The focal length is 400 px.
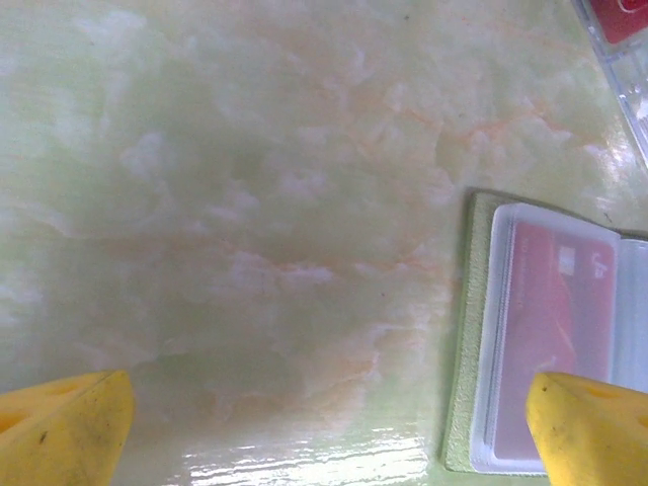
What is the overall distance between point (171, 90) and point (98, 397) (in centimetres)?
9.1

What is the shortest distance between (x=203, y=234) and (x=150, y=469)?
7.0 centimetres

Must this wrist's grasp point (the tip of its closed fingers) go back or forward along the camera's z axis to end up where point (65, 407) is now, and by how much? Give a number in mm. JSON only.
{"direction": "back", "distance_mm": 23}

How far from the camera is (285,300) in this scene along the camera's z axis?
0.432ft

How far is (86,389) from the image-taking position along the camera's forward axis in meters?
0.079

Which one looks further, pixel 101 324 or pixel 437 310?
pixel 437 310

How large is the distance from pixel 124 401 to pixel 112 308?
3.3 cm

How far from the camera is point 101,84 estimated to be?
118 mm

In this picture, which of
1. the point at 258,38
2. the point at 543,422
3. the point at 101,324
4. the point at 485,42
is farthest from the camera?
the point at 485,42

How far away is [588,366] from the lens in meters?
0.158

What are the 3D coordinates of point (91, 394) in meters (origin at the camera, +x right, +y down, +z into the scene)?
(-0.047, 0.031, 0.079)

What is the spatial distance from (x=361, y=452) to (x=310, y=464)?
0.019m

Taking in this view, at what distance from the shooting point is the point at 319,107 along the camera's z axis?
0.462ft

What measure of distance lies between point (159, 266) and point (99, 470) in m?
0.055

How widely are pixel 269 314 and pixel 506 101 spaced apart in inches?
5.28

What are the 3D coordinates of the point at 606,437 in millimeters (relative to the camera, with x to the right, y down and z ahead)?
(50, 34, 69)

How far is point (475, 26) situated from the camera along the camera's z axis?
0.167m

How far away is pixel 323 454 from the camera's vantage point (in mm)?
132

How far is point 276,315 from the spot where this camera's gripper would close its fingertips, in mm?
39

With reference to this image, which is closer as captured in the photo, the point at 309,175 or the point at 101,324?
the point at 101,324

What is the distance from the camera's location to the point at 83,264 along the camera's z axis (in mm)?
113

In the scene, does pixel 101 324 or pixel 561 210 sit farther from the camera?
pixel 561 210

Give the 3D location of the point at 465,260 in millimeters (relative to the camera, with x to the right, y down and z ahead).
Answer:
(56, 7, 157)

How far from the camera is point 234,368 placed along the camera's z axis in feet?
0.409

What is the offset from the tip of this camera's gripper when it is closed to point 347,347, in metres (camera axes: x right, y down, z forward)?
(0.007, 0.007, 0.043)

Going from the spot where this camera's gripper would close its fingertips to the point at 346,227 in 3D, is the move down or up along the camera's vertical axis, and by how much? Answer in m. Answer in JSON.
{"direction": "up", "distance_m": 0.035}

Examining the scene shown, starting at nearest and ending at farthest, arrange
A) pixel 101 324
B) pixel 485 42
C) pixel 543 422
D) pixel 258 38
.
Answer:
pixel 543 422 → pixel 101 324 → pixel 258 38 → pixel 485 42
